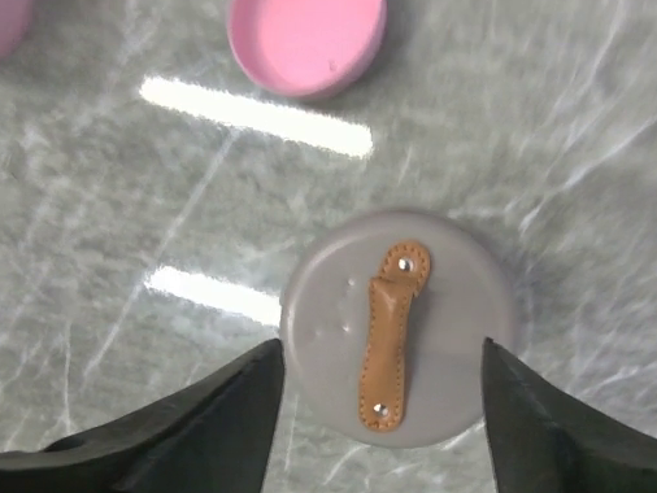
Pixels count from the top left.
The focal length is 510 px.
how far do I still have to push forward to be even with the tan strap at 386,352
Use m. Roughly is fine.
0.03
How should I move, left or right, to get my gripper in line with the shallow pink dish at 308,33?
left
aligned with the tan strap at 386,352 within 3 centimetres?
no
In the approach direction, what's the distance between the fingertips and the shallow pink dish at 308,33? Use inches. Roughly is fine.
11
